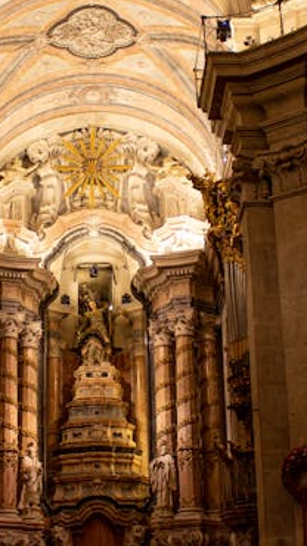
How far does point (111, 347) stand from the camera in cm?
2701

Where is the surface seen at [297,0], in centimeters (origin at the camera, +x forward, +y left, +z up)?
(1586, -205, 389)

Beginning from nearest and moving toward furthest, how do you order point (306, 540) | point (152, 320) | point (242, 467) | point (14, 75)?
point (306, 540)
point (242, 467)
point (14, 75)
point (152, 320)

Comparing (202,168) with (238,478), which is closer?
(238,478)

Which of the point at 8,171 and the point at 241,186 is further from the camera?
the point at 8,171

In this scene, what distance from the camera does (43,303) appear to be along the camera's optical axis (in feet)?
86.1

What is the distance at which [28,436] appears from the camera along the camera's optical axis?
24.5 meters

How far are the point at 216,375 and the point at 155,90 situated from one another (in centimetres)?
646

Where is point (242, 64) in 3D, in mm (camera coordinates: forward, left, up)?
(15067, -1210, 2837)

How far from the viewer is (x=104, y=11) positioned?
20591 millimetres

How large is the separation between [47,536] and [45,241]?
6861mm

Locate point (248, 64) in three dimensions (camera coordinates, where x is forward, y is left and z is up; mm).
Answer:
(15039, -1287, 2831)

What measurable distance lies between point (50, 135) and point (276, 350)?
1230 cm

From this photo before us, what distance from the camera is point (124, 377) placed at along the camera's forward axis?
2661 centimetres

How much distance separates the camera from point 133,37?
2139 centimetres

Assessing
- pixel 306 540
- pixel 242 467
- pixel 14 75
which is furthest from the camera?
pixel 14 75

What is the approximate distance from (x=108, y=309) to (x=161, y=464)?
15.5 feet

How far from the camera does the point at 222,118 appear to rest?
52.9 feet

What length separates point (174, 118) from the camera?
77.0 feet

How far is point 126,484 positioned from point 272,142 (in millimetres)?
11873

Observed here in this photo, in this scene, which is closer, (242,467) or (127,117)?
(242,467)

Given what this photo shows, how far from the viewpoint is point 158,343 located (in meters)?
25.3

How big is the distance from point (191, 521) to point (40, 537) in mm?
3261
